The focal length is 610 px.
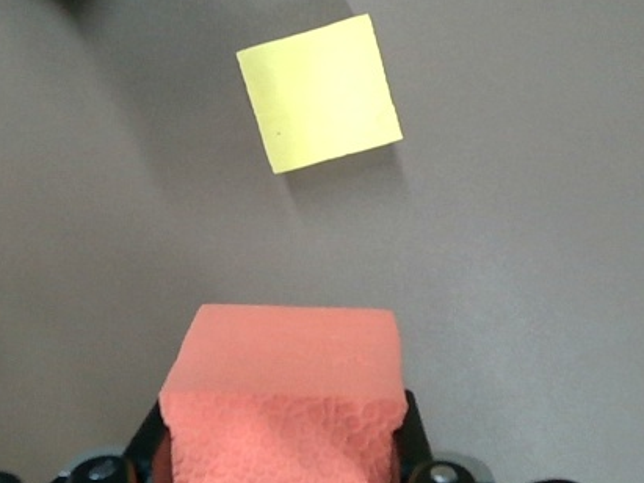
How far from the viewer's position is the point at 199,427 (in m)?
0.136

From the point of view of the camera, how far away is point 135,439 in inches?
5.21

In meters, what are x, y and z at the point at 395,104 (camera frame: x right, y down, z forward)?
(0.041, -0.076, 0.335)

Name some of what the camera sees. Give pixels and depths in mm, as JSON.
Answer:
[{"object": "orange block", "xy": [279, 439], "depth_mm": 135}]

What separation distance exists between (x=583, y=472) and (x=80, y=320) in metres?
0.325

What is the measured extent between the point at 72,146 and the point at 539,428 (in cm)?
32.7

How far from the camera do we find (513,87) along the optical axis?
332mm

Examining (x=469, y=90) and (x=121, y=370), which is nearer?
(x=469, y=90)

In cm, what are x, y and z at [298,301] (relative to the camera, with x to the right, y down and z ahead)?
(-1.4, 3.5, 36.3)

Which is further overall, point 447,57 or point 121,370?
point 121,370

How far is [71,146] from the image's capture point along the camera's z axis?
0.342m

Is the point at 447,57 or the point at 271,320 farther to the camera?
the point at 447,57

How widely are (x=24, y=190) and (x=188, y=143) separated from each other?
100mm

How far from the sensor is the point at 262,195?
13.70 inches

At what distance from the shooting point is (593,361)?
369 mm

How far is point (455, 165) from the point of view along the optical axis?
1.124 ft

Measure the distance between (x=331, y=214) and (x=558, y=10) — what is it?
16.7 centimetres

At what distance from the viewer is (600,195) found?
1.133 feet
